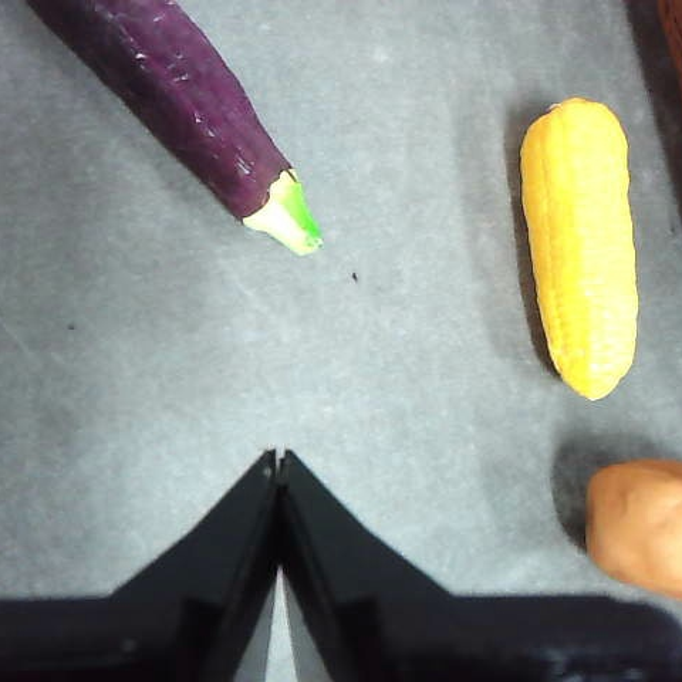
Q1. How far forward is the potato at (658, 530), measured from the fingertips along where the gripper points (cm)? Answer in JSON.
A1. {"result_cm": 9.8}

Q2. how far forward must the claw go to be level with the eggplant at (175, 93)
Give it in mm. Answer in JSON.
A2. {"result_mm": 133}

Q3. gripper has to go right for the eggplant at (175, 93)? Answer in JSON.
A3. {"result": false}

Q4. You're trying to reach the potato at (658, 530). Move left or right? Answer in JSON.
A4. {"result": "right"}

